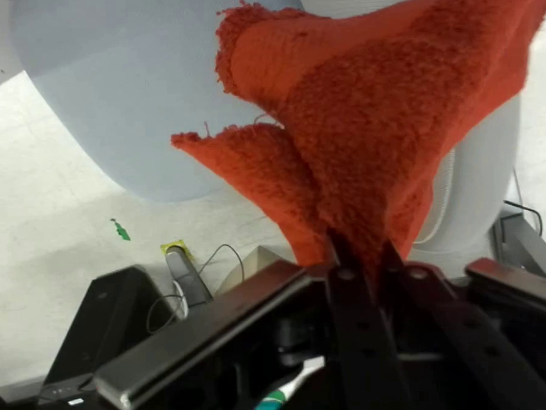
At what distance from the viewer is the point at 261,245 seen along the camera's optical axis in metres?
1.518

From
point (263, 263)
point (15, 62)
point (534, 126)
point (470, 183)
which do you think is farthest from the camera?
point (263, 263)

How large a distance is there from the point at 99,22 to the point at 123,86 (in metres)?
0.104

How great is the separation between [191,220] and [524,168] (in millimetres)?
1031

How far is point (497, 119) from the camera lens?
351 mm

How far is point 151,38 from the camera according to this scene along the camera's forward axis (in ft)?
2.422

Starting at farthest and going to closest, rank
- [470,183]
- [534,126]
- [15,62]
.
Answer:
[534,126], [15,62], [470,183]

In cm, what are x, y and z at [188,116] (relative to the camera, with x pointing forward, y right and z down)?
(80.6, -15.0, -15.8)

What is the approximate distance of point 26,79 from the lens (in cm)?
125.0

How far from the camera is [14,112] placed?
1300 millimetres

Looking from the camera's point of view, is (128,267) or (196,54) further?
(128,267)

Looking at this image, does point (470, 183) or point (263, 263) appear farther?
point (263, 263)

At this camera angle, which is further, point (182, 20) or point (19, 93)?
point (19, 93)

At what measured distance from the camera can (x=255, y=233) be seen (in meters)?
1.496

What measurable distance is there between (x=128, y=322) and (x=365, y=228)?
1.384 m

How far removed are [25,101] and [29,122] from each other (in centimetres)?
6.5

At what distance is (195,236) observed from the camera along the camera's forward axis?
59.48 inches

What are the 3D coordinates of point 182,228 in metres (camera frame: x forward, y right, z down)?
(1.496, -0.299, 0.080)

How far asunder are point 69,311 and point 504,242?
5.057 feet

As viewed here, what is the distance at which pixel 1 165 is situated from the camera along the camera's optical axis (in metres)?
1.391

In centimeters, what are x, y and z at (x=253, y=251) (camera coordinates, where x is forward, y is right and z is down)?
(153.4, -6.8, 15.9)

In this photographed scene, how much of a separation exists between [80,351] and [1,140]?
26.14 inches

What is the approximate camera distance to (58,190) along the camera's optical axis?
1.437 meters
